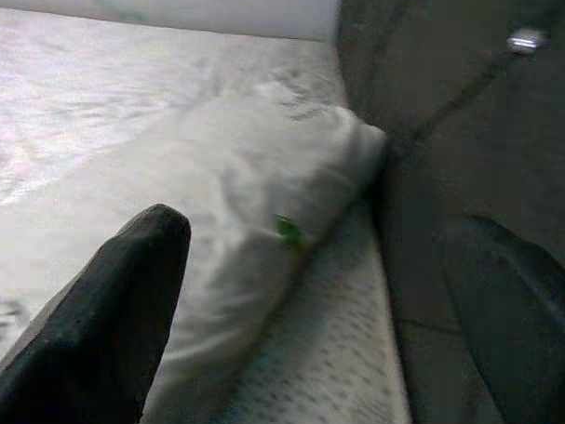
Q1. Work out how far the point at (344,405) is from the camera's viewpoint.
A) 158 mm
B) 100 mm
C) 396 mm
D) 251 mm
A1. C)

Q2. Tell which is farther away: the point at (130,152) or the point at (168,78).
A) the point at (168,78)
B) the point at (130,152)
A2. A)

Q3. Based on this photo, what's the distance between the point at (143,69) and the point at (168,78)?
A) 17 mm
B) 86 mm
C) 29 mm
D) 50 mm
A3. B)

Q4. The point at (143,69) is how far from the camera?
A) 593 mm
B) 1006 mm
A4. B)

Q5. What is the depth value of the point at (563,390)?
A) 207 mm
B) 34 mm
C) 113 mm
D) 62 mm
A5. D)

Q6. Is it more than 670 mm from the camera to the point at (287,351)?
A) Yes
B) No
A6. B)

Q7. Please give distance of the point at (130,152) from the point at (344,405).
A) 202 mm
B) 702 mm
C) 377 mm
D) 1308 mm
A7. C)

